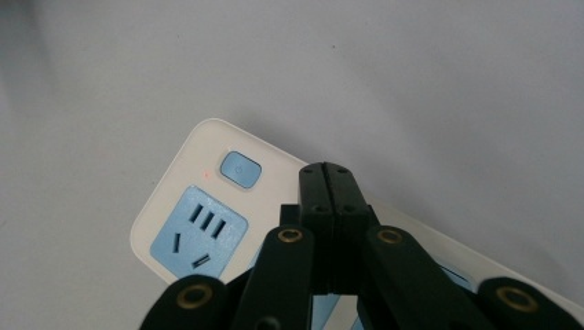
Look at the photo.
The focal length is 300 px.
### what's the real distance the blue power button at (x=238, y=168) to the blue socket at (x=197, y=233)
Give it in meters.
About 0.031m apart.

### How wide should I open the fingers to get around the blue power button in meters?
My estimate is 0.012m.

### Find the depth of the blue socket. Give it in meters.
About 0.122m.

